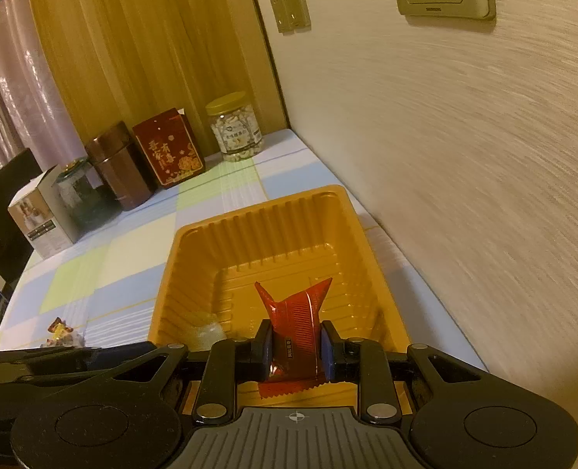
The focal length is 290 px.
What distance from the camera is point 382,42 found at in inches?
7.96

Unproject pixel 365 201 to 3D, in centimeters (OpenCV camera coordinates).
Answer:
(10.8, -4.7, 40.2)

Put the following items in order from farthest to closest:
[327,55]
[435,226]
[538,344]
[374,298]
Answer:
[327,55] > [435,226] > [374,298] > [538,344]

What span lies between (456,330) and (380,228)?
0.563ft

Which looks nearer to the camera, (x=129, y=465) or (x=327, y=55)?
(x=129, y=465)

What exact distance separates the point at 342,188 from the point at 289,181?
0.192 m

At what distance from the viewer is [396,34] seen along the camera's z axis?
0.583ft

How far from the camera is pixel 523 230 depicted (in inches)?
5.23

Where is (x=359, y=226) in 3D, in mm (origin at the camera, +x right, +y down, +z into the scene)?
(68, -8, 278)

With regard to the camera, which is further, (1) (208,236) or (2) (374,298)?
(1) (208,236)

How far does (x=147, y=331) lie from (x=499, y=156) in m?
0.404

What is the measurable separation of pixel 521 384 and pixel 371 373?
0.192 meters

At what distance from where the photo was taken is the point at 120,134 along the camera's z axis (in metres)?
0.539

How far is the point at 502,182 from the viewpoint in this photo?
0.141m

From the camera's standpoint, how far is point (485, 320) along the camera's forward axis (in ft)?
0.630

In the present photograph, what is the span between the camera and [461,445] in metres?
0.038

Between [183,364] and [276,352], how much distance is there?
54 millimetres

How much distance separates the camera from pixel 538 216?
0.118 meters

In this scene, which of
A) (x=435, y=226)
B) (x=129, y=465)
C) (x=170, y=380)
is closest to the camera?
(x=129, y=465)

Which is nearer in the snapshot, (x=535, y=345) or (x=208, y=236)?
(x=535, y=345)

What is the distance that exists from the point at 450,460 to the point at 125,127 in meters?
0.712

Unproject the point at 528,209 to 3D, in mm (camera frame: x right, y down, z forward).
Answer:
(137, -18, 125)

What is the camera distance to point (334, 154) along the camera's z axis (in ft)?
1.548
